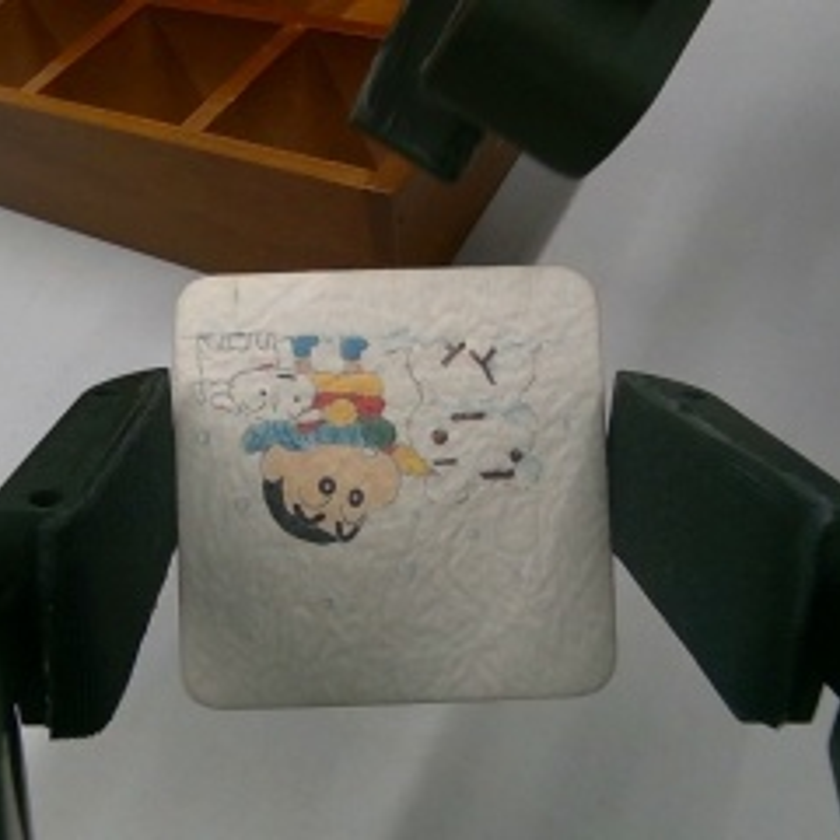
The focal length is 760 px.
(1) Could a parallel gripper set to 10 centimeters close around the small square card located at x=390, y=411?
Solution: yes
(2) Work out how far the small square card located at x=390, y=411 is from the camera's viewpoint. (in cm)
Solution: 9.1
